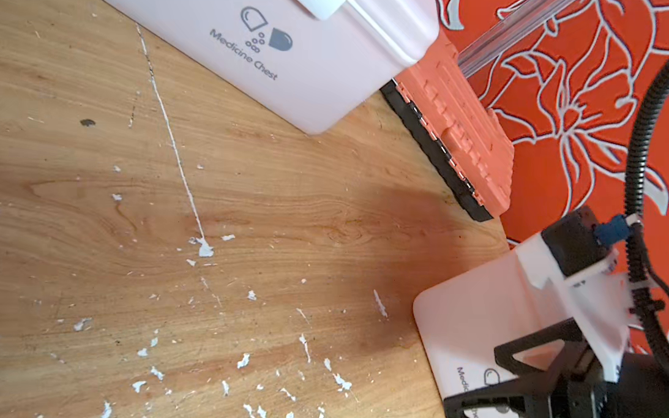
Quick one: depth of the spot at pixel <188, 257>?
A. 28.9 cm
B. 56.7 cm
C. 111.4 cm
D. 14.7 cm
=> A. 28.9 cm
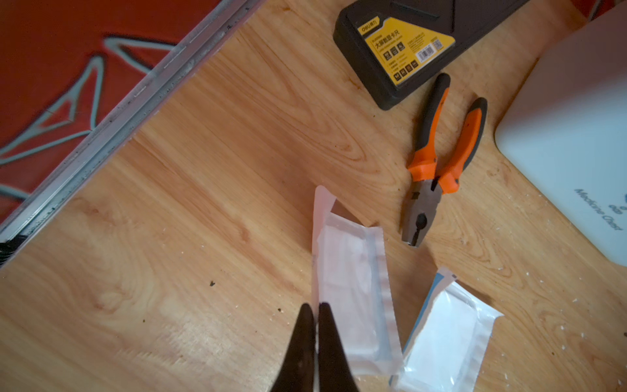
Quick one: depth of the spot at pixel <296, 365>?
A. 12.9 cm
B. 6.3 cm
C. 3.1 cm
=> B. 6.3 cm
